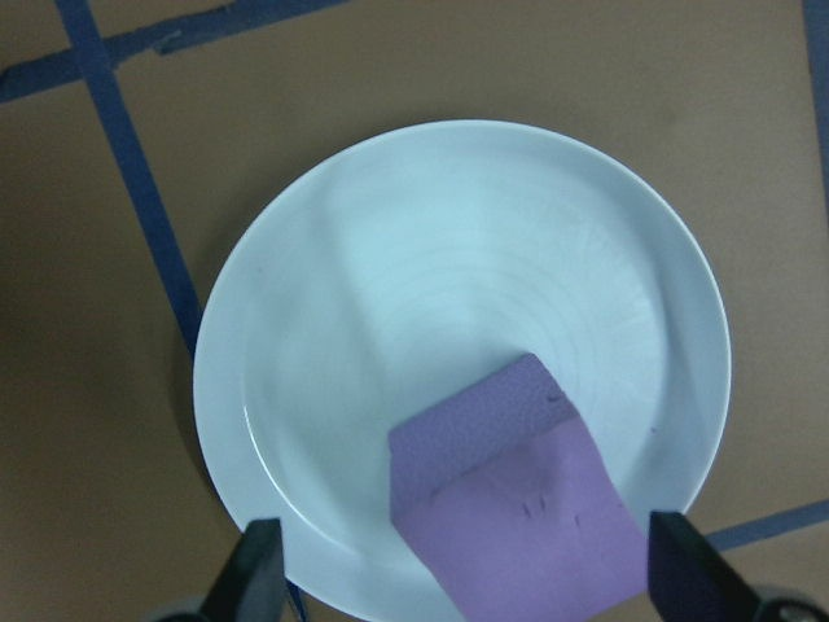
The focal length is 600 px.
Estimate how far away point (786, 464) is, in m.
0.248
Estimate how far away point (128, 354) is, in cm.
22.1
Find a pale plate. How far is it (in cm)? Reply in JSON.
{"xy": [389, 324], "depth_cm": 21.9}
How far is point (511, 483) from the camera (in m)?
0.171
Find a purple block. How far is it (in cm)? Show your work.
Location: (518, 512)
Edge pixels: (421, 562), (603, 462)
Apparent size = √((603 - 421)² + (562 - 462)²) = 208 px
Real size ≈ 6.0 cm
Distance from the camera = focal length × real size / apparent size = 600 × 6.0 / 208 = 17.3 cm
